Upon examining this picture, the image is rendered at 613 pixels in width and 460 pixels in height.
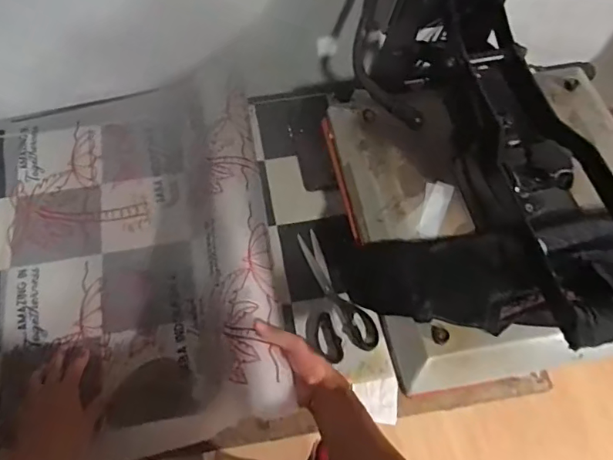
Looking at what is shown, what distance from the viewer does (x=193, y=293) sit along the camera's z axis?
2.432 feet

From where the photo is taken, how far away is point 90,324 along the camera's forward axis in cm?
73.3

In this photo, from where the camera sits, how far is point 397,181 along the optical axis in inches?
24.46

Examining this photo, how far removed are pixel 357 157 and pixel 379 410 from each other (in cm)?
68.9

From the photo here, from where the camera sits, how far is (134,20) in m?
0.787

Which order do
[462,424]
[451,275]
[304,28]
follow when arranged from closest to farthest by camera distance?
[451,275]
[304,28]
[462,424]

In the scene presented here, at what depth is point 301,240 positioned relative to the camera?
31.19 inches

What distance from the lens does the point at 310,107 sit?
2.938 ft

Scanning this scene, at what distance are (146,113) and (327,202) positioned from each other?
37.6 cm

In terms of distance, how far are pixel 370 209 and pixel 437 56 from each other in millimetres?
260

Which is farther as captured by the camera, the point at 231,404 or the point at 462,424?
the point at 462,424

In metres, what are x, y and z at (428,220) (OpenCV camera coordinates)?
(0.145, -0.015, 0.604)

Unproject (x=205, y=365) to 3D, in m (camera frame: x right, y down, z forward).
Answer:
(-0.146, 0.187, 0.712)

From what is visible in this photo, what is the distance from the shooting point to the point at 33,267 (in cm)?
74.7

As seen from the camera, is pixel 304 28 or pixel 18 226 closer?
pixel 18 226

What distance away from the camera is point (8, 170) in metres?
0.814

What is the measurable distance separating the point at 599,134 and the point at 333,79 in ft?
1.630

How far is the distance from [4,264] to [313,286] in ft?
1.594

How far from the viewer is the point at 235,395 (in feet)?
2.307

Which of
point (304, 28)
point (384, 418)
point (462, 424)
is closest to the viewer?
point (304, 28)

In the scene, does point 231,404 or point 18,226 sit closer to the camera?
point 231,404

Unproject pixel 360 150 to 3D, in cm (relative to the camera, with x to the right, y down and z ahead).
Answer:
(6.9, -10.8, 64.3)

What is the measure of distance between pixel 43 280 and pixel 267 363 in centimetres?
38.6
